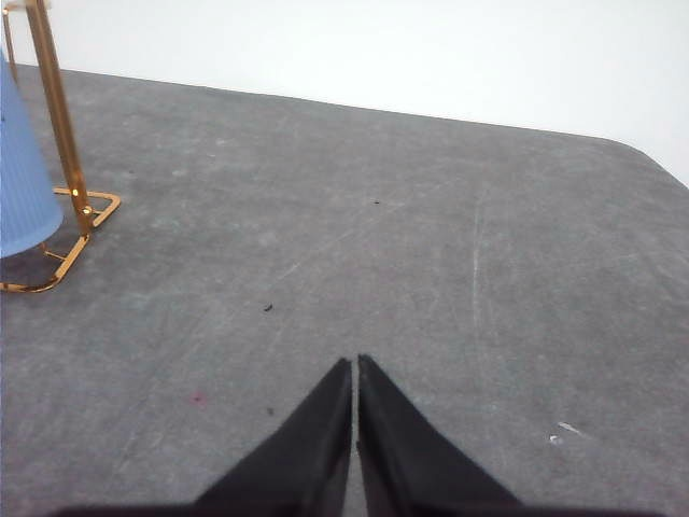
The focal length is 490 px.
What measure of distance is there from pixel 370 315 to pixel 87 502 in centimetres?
18.1

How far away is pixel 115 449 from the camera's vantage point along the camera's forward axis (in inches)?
8.69

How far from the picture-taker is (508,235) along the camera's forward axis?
0.434 metres

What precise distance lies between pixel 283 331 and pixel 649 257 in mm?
332

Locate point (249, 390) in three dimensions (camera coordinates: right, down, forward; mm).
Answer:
(-55, 70, 258)

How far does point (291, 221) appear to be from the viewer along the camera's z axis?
1.340 feet

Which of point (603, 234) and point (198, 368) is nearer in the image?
point (198, 368)

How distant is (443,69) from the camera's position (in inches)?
25.70

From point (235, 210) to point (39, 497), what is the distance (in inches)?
10.07

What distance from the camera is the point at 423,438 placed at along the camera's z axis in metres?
0.083

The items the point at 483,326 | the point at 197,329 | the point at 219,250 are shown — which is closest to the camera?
the point at 197,329

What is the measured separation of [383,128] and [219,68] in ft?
0.798

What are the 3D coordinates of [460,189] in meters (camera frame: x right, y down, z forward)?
(0.110, -0.071, 0.505)

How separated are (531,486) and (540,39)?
0.573 m

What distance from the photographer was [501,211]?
47.2cm

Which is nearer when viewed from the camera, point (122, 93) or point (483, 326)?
point (483, 326)

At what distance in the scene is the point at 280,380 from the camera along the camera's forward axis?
265mm

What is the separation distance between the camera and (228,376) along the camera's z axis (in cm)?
26.4

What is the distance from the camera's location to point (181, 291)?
1.039 ft

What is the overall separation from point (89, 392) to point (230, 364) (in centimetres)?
6.9

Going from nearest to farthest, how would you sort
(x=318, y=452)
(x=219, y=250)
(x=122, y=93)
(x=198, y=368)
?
(x=318, y=452) < (x=198, y=368) < (x=219, y=250) < (x=122, y=93)

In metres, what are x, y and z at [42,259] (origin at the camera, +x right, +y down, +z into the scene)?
(-0.207, 0.001, 0.326)

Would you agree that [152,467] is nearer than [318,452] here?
No
